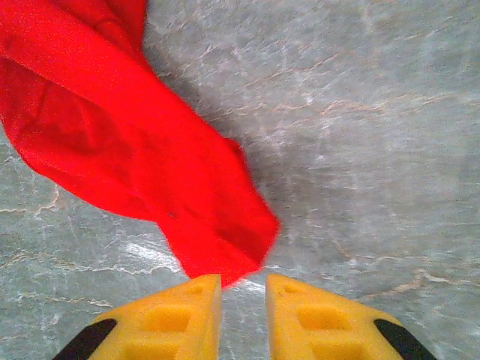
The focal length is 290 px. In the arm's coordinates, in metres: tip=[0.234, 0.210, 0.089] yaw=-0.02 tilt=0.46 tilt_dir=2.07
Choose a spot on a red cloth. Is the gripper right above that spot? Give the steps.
Red cloth: pixel (91, 118)
Going straight down, the gripper lands at: (272, 237)
Offset right in the picture ≈ -0.103 m
Offset up in the picture ≈ 0.064 m
Picture right, in the arm's axes = (cos(yaw), sin(yaw)) = (cos(-0.02), sin(-0.02)) = (1.000, -0.020)
Picture up, in the arm's axes = (-sin(yaw), cos(yaw)) = (0.020, 1.000)
Move = offset right · picture right + offset up · picture up = -0.103 · (1.000, -0.020) + 0.064 · (0.020, 1.000) = (-0.102, 0.066) m
Target = tip + move = (0.234, 0.210) + (-0.102, 0.066) = (0.132, 0.276) m
Distance to move = √((-0.102)² + 0.066²) = 0.121 m
Lined up (within 0.02 m)? 0.121 ≥ 0.02, so no
